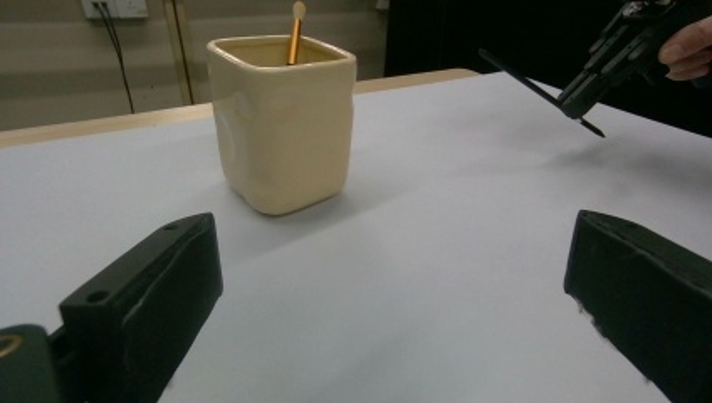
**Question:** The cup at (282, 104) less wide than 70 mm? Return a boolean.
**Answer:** False

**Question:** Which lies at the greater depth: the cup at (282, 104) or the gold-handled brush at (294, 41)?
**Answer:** The gold-handled brush is further.

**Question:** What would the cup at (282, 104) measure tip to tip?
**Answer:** About 5.4 in.

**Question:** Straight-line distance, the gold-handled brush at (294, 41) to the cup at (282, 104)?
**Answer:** About 3.4 in, straight-line.

